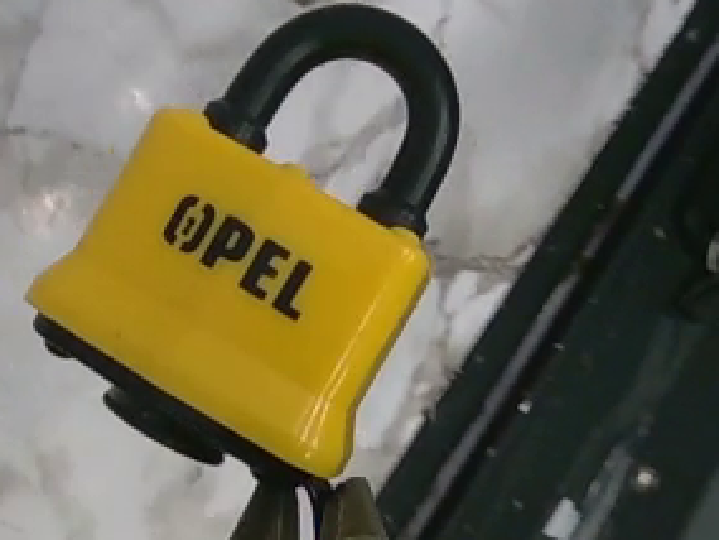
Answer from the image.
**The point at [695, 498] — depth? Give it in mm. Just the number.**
421

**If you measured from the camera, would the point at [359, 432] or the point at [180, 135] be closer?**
point at [180, 135]

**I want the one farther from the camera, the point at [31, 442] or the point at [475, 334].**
point at [475, 334]

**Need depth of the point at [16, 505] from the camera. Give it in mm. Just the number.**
250

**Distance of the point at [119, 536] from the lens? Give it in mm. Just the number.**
268

